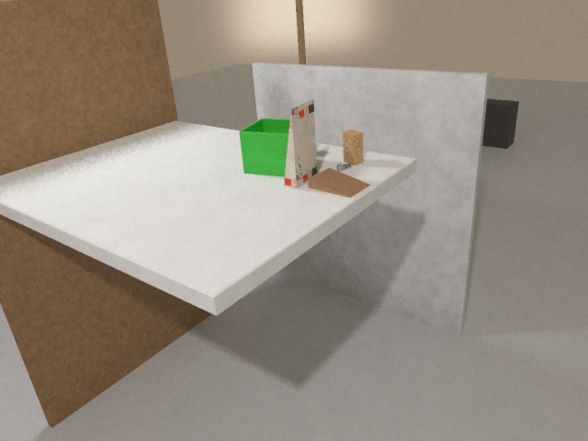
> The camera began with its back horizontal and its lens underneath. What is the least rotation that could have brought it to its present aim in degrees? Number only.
64
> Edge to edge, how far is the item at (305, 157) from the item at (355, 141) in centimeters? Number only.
8.4
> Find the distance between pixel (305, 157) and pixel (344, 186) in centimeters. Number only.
8.6
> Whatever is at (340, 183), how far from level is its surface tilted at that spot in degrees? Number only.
11
